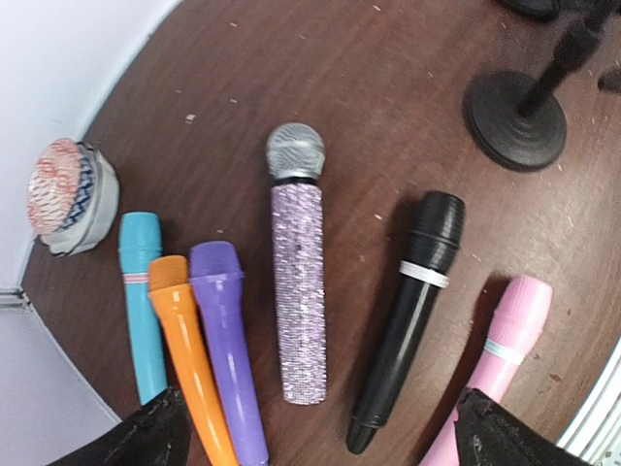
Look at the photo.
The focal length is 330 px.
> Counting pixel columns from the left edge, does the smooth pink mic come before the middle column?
No
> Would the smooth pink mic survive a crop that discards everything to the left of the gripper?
Yes
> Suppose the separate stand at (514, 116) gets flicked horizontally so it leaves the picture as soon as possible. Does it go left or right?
Right
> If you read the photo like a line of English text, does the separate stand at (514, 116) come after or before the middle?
After
